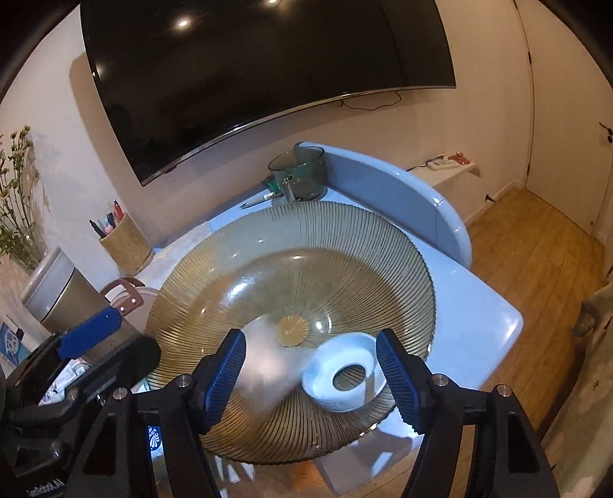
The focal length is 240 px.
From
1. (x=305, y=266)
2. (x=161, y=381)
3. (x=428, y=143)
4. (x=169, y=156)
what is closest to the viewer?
(x=161, y=381)

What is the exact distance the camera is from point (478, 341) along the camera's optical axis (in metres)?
0.18

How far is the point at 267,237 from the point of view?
294 mm

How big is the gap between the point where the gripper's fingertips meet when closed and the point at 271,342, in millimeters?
113

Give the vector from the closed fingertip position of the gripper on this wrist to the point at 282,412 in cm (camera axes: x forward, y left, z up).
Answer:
(3.7, 2.2, -7.8)

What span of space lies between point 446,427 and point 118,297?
33.4 cm

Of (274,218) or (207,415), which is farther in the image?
(274,218)

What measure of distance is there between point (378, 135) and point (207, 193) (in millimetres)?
524

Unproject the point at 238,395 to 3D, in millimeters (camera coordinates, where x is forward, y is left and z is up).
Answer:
(185, 63, -111)

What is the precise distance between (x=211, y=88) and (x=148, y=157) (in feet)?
0.55

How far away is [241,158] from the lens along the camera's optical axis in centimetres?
49.3

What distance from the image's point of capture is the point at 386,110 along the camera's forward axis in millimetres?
572

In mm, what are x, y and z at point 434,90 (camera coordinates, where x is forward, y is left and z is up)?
(586, -462, 664)

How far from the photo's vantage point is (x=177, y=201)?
1.556ft

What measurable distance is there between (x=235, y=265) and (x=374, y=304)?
0.567 ft

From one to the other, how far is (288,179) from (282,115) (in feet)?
0.52

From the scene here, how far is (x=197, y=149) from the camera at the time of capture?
0.35m

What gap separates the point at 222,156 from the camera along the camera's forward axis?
467 mm

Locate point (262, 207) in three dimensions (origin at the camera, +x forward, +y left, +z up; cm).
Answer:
(45.9, 9.3, 13.0)

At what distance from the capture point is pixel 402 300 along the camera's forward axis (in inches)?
7.48

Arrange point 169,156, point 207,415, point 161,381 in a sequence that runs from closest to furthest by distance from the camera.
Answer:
1. point 207,415
2. point 161,381
3. point 169,156

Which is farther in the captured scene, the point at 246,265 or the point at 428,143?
the point at 428,143

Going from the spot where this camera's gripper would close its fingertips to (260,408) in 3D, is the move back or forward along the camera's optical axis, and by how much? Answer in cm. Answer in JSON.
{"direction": "forward", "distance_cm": 4.3}

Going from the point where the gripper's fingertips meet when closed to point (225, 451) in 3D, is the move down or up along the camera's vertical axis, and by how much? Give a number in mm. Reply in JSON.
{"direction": "down", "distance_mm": 79}

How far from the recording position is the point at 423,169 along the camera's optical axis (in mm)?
743

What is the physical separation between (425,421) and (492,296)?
8.66 inches
